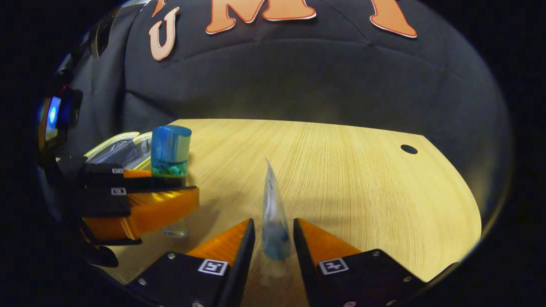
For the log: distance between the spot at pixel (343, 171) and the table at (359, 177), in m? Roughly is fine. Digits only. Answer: 0.03
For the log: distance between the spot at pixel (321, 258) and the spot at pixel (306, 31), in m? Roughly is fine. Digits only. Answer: 0.49
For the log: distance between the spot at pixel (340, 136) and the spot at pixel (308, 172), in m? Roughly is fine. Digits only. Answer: 0.20
